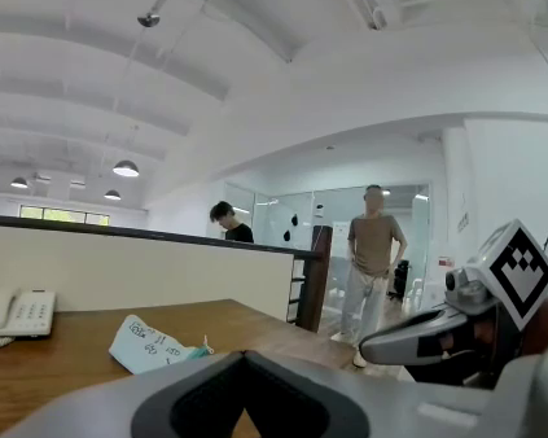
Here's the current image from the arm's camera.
- I want to know how far the spot at pixel <170, 214> is from the spot at pixel <82, 263>.
[1] 2.0 metres [2] 4.3 metres [3] 9.1 metres [4] 1.0 metres
- [2]
- between the spot at pixel <233, 287> and the spot at pixel <170, 214> which is further from camera
[1] the spot at pixel <170, 214> [2] the spot at pixel <233, 287>
- [1]
- distance from camera to the spot at pixel <159, 175>?
[1] 11.4 metres [2] 17.6 metres [3] 4.8 metres [4] 7.4 metres
- [3]
- Checking: how far is the spot at pixel <74, 154> from my camera right now?
[1] 9.8 metres [2] 5.6 metres [3] 3.2 metres
- [3]
